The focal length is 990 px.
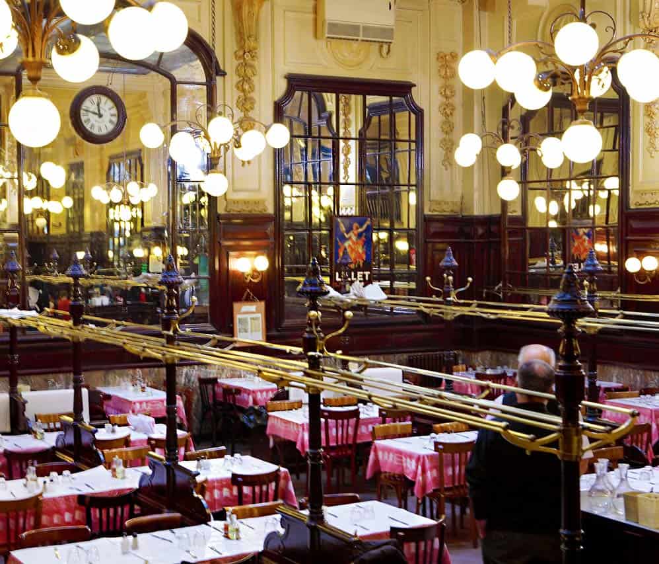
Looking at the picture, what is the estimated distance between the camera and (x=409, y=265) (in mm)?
13672

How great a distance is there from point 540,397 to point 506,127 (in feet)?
30.6

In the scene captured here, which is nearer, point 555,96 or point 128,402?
point 128,402

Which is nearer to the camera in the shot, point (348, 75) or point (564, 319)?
point (564, 319)

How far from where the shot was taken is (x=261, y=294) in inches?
497

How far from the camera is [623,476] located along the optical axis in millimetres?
5492

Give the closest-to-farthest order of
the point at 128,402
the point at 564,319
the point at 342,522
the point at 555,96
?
the point at 564,319 < the point at 342,522 < the point at 128,402 < the point at 555,96

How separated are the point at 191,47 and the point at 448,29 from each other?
3778 millimetres

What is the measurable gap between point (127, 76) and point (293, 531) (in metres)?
8.63

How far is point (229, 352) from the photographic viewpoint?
17.3 ft

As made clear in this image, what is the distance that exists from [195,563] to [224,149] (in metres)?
6.68

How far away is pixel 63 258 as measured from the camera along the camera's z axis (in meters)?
12.3

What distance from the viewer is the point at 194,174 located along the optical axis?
40.5 ft

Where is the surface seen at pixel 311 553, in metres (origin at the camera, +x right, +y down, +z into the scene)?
(-0.09, 1.29, 4.72)

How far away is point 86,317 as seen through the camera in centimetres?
776

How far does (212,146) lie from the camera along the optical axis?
10.6m

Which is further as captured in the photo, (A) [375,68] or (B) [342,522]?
(A) [375,68]

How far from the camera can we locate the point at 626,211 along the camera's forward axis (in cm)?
1181

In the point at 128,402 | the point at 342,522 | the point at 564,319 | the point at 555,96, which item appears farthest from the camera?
the point at 555,96

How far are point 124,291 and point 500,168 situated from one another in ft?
17.8

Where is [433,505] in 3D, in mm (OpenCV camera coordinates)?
(975, 2093, 9305)

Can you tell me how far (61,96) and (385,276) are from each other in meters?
4.79

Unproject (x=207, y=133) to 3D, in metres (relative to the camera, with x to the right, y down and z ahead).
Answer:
(-1.33, -1.61, 10.78)
